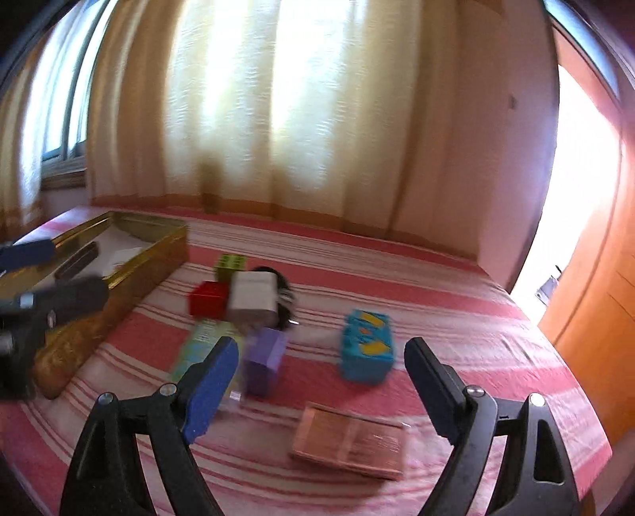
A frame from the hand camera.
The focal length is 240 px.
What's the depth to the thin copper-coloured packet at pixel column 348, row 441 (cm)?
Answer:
12.6cm
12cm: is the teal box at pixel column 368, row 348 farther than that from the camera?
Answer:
Yes
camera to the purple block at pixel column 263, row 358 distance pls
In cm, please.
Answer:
15.0cm
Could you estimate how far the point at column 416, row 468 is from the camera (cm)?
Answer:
12.1cm
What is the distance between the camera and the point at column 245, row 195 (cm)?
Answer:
47.1cm
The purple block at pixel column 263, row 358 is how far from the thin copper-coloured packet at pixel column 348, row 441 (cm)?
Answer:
7.8cm
